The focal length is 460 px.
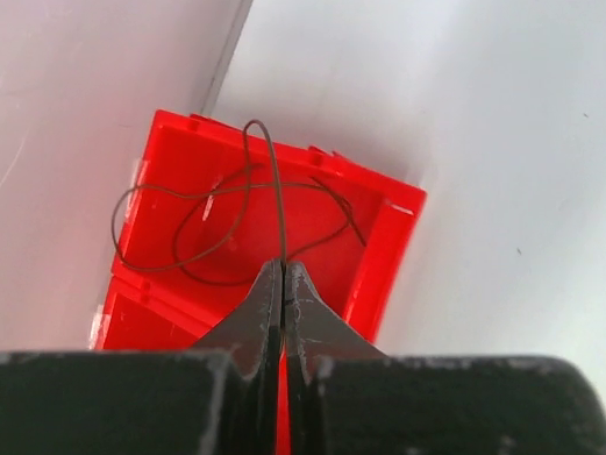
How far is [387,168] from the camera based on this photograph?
12.51 inches

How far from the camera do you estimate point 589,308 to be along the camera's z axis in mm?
272

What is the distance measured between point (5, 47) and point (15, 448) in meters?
0.307

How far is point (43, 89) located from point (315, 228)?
8.24 inches

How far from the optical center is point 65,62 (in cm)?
29.8

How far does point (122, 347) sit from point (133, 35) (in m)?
0.234

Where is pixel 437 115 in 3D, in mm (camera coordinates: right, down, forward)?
(90, -75, 304)

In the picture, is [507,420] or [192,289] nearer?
[507,420]

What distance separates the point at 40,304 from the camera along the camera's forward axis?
370 millimetres

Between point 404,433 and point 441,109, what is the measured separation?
0.985ft

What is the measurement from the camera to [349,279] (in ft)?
1.077

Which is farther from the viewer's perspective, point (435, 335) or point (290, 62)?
point (290, 62)

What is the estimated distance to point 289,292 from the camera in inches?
4.33

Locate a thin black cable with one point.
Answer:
(269, 182)

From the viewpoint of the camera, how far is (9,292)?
340 mm

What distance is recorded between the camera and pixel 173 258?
1.114ft

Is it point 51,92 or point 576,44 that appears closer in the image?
point 576,44

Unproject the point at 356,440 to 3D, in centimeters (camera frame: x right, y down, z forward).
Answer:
(0.4, 1.4, 3.1)

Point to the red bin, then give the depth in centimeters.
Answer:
[385, 262], 28.3 centimeters
